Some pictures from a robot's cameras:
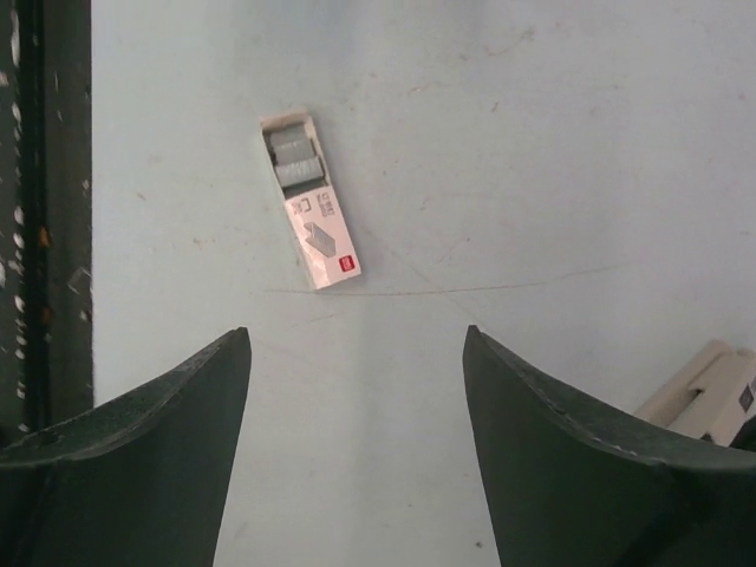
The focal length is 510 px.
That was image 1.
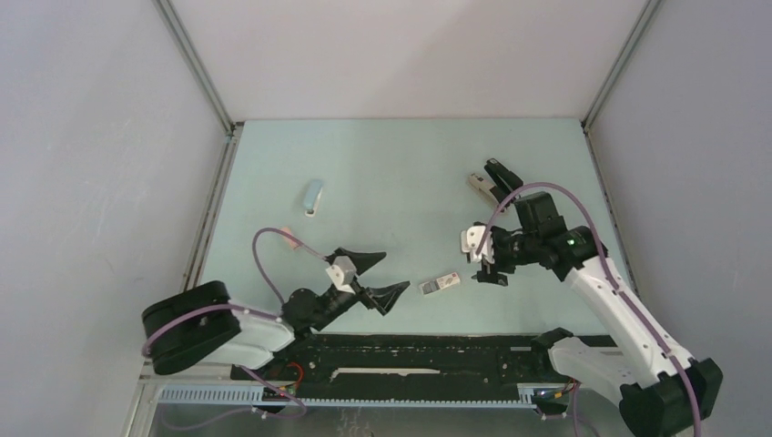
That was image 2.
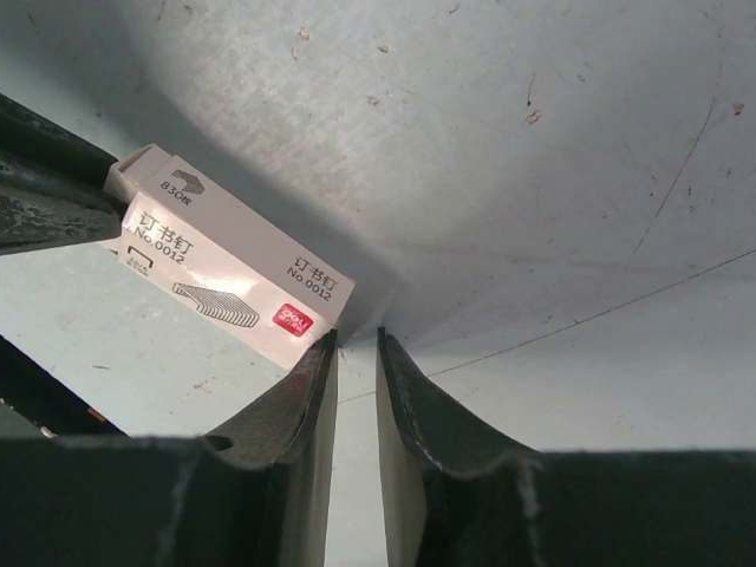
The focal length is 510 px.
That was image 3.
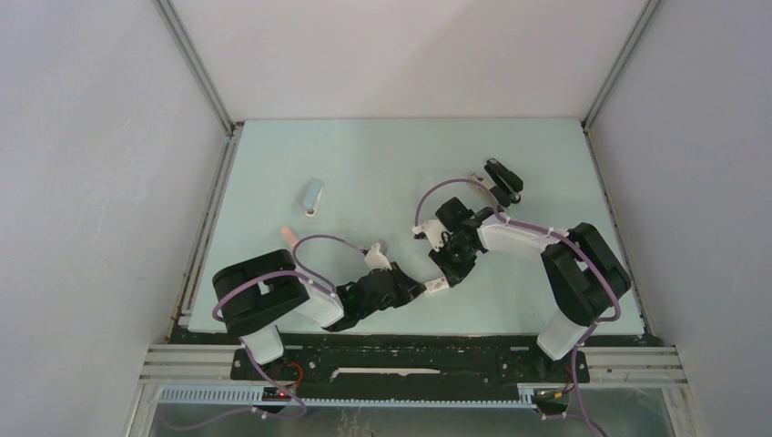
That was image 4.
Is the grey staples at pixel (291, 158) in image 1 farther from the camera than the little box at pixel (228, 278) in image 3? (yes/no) Yes.
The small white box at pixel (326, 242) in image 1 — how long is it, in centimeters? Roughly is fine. 10 cm.
